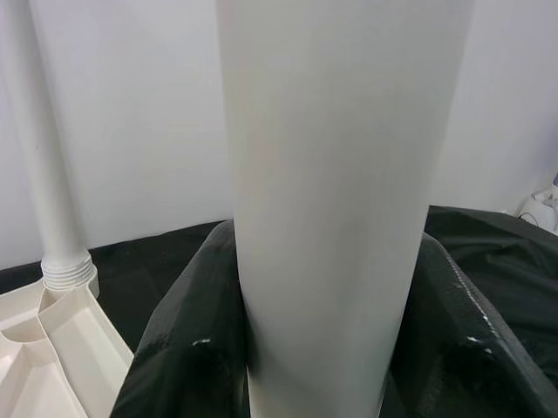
Depth to the spot at 401,370, please. Report lengths in cm. Round it. Tell me briefly. Looks like 7 cm.
Depth to the spot at 263,227, please. Report lengths in cm. Round it. Tell me briefly. Looks like 6 cm.
Depth to the spot at 54,121, please. Report lengths in cm. Round it. Tell me briefly. Looks like 33 cm.
Depth to the spot at 66,198, please. Report lengths in cm. Round it. Tell me briefly. Looks like 35 cm.
Depth to the spot at 116,92, please. Report lengths in cm. Round it. Tell me briefly. Looks like 40 cm.
